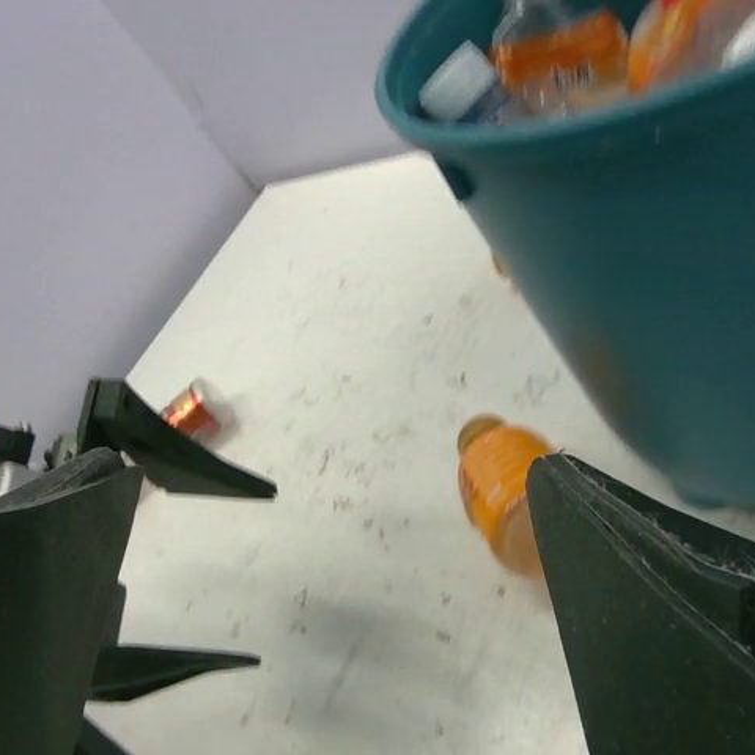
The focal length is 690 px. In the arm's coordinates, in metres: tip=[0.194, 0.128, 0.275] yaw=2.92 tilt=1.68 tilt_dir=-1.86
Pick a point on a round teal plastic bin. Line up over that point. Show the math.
Round teal plastic bin: pixel (749, 228)
Going straight down, the gripper lands: below the image
Gap right in the image ~ 0.110 m
Gap up in the image ~ 0.078 m
Image right, in the arm's axes = (cos(yaw), sin(yaw)) = (cos(2.92), sin(2.92)) = (-0.976, 0.220)
Image up, in the arm's axes = (-sin(yaw), cos(yaw)) = (-0.220, -0.976)
Move = gap right * image right + gap up * image up = 0.110 * (-0.976, 0.220) + 0.078 * (-0.220, -0.976) = (-0.125, -0.052) m
New position = tip + move = (0.194, 0.128) + (-0.125, -0.052) = (0.069, 0.076) m
Distance to move = sqrt((-0.125)**2 + (-0.052)**2) = 0.135 m
Lined up already (within 0.02 m)? 0.135 >= 0.02, so no
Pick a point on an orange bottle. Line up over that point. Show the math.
Orange bottle: pixel (499, 449)
Going straight down, the gripper lands: below the image
Gap right in the image ~ -0.022 m
Gap up in the image ~ 0.169 m
Image right, in the arm's axes = (cos(yaw), sin(yaw)) = (cos(2.92), sin(2.92)) = (-0.976, 0.220)
Image up, in the arm's axes = (-sin(yaw), cos(yaw)) = (-0.220, -0.976)
Move = gap right * image right + gap up * image up = -0.022 * (-0.976, 0.220) + 0.169 * (-0.220, -0.976) = (-0.016, -0.170) m
New position = tip + move = (0.194, 0.128) + (-0.016, -0.170) = (0.178, -0.042) m
Distance to move = sqrt((-0.016)**2 + (-0.170)**2) = 0.171 m
Lined up already (within 0.02 m)? 0.171 >= 0.02, so no
